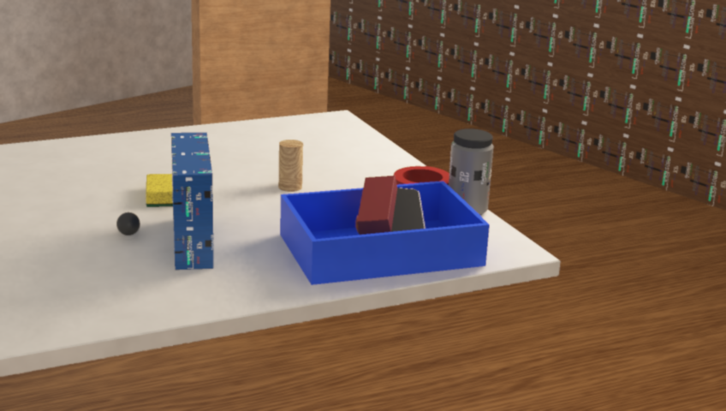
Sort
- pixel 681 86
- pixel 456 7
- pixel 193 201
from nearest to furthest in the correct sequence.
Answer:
pixel 193 201
pixel 681 86
pixel 456 7

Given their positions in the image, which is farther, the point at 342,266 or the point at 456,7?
the point at 456,7

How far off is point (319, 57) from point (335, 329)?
131.1 centimetres

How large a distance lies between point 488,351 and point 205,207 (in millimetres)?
1904

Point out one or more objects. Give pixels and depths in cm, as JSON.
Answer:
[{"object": "cylinder", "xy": [290, 165], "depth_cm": 206.3}, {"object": "block", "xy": [377, 205], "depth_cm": 179.9}]

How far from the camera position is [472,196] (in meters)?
1.984

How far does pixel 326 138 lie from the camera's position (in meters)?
2.381

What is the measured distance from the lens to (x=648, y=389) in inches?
129.28

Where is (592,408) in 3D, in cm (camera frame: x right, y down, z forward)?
(66.5, 58.8, 317.1)

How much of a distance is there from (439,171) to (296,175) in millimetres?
271

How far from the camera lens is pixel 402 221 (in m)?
1.840

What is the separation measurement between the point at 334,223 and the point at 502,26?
11.688ft

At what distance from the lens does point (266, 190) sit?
82.07 inches

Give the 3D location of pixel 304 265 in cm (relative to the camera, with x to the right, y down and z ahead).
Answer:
(-9.4, 9.7, 175.5)

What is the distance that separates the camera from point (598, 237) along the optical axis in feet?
14.171

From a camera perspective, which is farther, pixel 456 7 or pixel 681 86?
pixel 456 7

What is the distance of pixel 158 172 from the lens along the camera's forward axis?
2148mm

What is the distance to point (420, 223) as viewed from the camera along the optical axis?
184.6 centimetres
